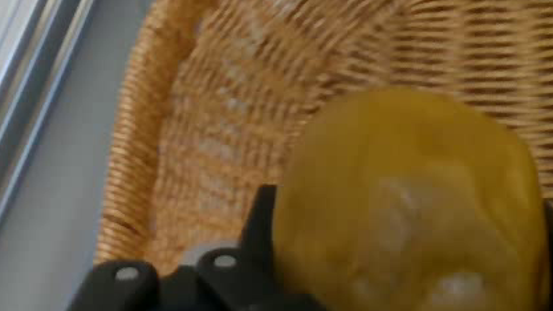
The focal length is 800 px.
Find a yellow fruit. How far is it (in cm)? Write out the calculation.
Position in the image: (411, 222)
Endpoints: (273, 217), (544, 217)
Size in pixels = 544 − 273 = 271 px
Physical size ≈ 4.9 cm
Depth = focal length × physical size / size in pixels = 800 × 4.9 / 271 = 14.5 cm
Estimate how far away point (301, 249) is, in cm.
14.4
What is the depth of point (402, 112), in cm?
15.3
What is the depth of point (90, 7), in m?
0.477
